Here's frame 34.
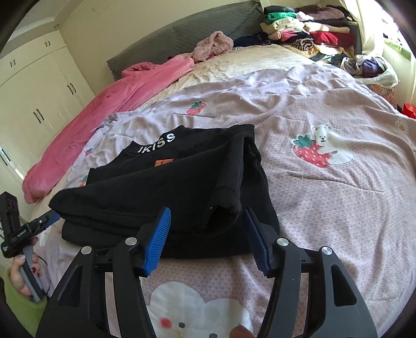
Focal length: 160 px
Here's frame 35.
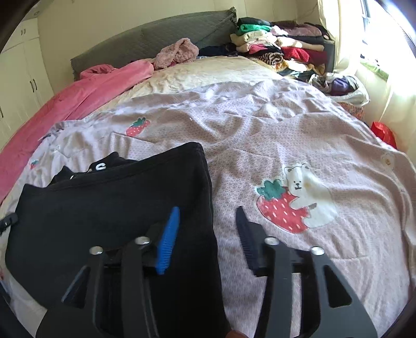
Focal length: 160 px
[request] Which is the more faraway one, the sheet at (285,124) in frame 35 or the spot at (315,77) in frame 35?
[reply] Probably the spot at (315,77) in frame 35.
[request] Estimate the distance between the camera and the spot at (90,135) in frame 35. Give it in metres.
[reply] Depth: 0.31m.
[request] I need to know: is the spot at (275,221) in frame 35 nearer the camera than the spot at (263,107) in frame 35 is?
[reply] Yes.
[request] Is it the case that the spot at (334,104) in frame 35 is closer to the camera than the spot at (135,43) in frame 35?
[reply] Yes.
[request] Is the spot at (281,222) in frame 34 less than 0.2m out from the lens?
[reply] Yes.
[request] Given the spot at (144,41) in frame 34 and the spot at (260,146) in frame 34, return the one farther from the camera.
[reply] Probably the spot at (144,41) in frame 34.
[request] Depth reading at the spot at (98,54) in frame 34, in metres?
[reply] I'd say 1.58m.
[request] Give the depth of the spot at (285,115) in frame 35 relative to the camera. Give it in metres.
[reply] Around 0.26m.
